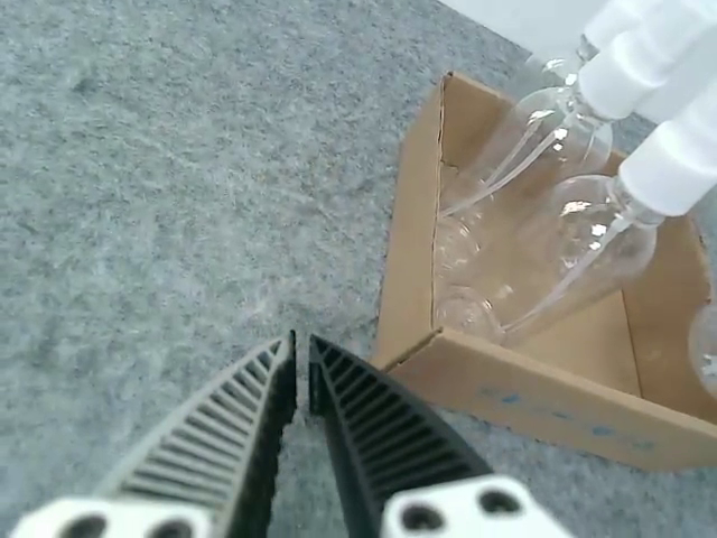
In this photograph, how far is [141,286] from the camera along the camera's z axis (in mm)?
172

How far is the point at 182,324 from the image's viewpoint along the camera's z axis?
170 mm

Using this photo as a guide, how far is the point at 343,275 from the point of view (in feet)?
0.647

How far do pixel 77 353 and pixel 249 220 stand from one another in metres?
0.074

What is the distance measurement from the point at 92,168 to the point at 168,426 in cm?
12.8

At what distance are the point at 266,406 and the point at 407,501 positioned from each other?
40mm

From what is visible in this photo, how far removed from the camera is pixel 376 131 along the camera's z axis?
0.235 m

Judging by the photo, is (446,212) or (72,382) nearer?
(72,382)

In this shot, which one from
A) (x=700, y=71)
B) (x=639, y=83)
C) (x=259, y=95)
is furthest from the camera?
(x=700, y=71)

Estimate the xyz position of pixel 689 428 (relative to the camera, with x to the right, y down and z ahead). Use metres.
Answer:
(0.111, 0.051, 0.169)

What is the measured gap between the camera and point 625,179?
6.13 inches

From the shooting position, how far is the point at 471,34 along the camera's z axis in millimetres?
305

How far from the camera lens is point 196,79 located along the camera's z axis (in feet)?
0.709

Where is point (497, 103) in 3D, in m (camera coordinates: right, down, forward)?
(0.065, -0.080, 0.235)

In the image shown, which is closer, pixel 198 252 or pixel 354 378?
pixel 354 378

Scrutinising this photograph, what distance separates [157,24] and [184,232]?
0.342 ft

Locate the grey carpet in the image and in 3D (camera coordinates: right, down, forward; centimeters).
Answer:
(169, 202), at (-7.0, -2.7, 18.8)

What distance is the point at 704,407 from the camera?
20.5 centimetres
